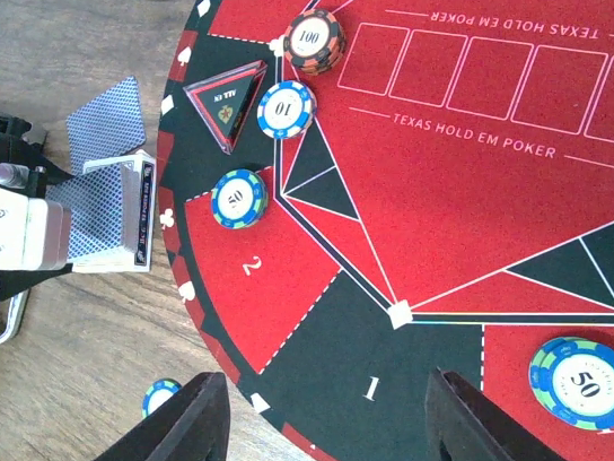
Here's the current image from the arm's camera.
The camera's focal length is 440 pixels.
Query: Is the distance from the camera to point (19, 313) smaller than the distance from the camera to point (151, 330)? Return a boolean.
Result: False
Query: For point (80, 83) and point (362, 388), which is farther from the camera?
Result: Point (80, 83)
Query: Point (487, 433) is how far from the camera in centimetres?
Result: Around 6.3 cm
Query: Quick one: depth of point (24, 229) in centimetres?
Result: Around 25.1 cm
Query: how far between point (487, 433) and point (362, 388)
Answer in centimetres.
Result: Around 20.0 cm
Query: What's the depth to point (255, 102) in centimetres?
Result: Around 31.8 cm
